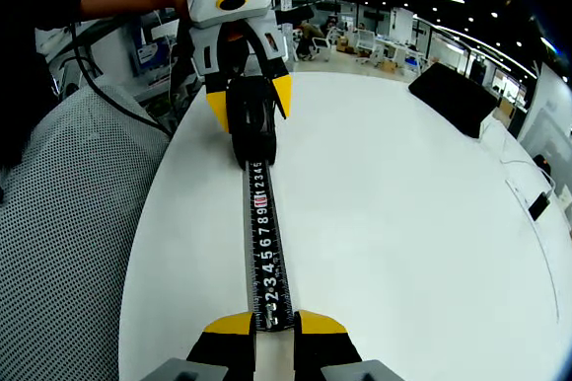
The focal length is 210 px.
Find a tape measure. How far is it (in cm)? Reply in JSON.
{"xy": [269, 283], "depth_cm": 13.2}
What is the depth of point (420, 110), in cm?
32.6
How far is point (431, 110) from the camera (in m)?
0.333
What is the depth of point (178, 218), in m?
0.185
